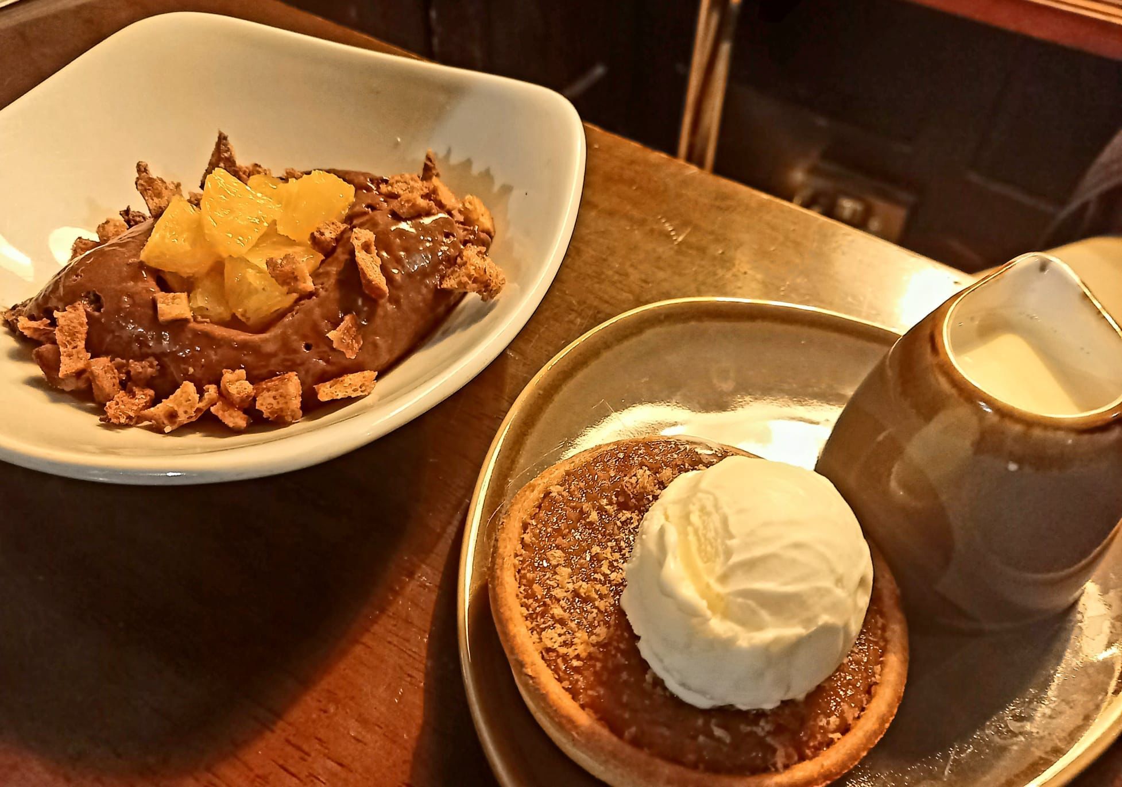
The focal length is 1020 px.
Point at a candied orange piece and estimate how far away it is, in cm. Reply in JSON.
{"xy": [233, 213], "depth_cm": 25.1}
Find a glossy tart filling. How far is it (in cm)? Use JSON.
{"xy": [606, 639], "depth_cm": 20.8}
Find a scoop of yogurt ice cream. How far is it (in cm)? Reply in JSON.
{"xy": [746, 583], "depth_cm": 19.1}
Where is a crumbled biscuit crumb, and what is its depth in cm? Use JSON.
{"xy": [71, 339], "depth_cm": 23.8}
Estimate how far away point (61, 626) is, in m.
0.225
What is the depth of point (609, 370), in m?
0.266
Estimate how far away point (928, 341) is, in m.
0.210
